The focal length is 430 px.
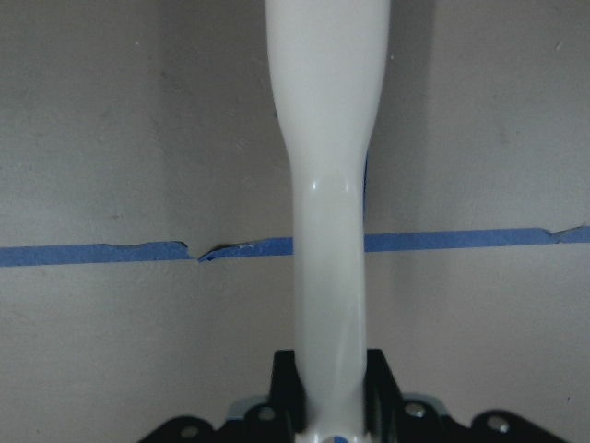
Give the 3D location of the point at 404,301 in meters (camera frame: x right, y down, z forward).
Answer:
(0.059, 0.043, 0.235)

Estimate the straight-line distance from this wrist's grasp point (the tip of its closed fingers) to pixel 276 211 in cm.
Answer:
8.3

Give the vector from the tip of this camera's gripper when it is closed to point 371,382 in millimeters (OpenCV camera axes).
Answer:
(12, -7, -24)

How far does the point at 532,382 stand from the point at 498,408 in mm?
27

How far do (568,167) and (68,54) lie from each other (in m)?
0.239

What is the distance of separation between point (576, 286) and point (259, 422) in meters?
0.216

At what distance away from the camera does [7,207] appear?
0.195m

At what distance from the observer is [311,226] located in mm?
137

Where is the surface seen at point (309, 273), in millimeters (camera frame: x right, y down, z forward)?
(4, 16, 137)

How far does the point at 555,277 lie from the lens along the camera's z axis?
0.239 metres

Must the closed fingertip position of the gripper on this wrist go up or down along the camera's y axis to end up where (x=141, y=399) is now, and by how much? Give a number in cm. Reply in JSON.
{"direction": "down", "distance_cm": 4.1}

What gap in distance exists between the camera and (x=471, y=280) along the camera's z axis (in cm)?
23.4

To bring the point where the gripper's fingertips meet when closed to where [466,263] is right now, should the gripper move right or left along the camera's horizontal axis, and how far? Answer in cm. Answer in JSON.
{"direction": "right", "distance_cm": 7.9}

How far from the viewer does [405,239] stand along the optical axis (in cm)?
22.1

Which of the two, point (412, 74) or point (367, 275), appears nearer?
point (412, 74)

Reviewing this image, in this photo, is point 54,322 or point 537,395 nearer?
point 54,322

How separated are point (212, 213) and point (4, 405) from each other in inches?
6.35

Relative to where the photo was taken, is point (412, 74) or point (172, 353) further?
point (172, 353)

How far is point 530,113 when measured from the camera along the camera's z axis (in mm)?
204

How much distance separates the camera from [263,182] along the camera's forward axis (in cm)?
20.3

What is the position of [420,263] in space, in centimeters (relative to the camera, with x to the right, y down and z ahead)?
(6.6, 2.1, 22.7)

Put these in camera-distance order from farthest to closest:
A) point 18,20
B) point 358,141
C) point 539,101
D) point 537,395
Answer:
point 537,395 > point 539,101 > point 18,20 > point 358,141

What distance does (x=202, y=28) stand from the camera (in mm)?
178

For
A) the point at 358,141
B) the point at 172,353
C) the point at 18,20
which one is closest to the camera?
the point at 358,141

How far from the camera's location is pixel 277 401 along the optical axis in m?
0.120

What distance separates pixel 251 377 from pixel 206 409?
0.033 meters

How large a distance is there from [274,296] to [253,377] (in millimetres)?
53
